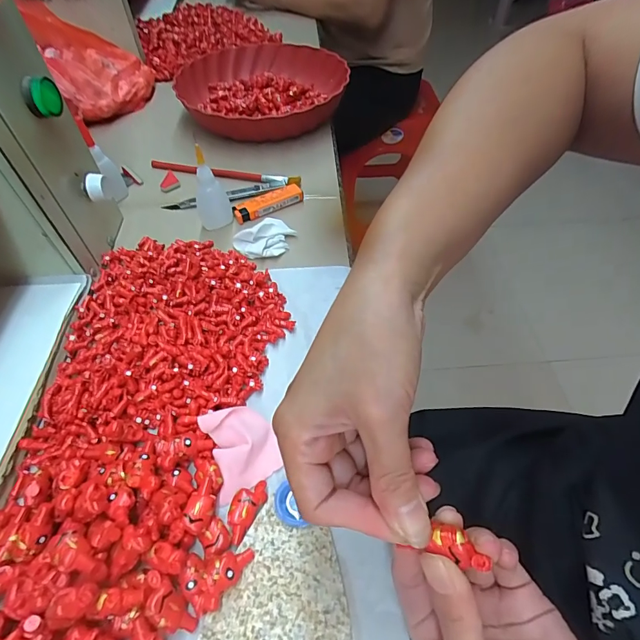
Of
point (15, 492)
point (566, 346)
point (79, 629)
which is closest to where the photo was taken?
point (79, 629)

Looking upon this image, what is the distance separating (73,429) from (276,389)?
14.7 centimetres

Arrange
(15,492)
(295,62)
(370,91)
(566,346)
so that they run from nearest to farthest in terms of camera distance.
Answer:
(15,492) → (295,62) → (370,91) → (566,346)

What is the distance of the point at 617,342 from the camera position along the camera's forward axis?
1.107m

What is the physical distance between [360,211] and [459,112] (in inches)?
50.99

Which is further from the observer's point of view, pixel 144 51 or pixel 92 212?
pixel 144 51

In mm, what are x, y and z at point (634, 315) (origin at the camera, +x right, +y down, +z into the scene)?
(830, -13, 1059)

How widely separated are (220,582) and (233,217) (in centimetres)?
34.3

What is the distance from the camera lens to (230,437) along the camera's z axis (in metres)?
0.276

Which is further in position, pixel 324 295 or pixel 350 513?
pixel 324 295

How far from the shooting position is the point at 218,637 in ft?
0.710

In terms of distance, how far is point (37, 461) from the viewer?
0.279 metres

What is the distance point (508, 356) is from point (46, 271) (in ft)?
3.743

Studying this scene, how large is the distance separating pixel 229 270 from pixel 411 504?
26.9cm

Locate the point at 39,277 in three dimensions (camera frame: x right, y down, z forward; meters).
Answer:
(-0.253, -0.039, 0.362)

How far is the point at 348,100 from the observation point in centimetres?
104.7

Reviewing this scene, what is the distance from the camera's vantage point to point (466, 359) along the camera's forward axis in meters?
1.166

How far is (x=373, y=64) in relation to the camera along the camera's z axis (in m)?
0.931

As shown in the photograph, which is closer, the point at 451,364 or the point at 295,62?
the point at 295,62

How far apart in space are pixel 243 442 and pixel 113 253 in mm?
246

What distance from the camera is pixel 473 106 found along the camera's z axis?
218 mm

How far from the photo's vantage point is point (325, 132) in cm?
55.1

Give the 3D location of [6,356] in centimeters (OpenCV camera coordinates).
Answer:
(-24.3, 2.8, 31.1)
